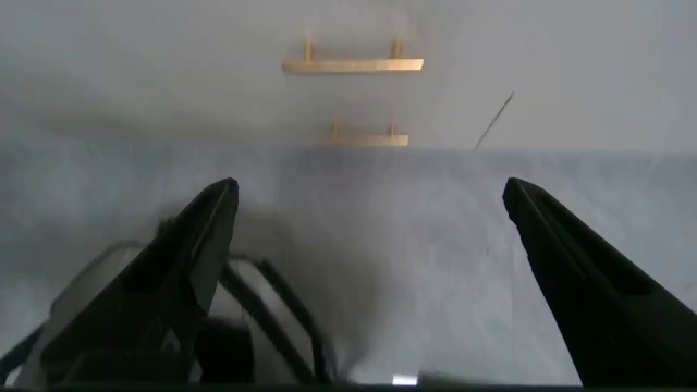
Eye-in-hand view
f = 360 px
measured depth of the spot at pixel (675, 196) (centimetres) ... 66.0
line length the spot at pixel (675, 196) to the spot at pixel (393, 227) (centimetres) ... 53.0
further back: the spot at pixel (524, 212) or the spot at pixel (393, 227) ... spot at pixel (393, 227)
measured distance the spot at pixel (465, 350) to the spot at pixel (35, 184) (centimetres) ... 100.0
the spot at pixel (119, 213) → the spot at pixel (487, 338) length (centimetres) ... 80.6
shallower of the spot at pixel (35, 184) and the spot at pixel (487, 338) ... spot at pixel (487, 338)
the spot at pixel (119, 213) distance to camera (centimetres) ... 77.1
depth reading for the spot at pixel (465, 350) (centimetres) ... 68.1
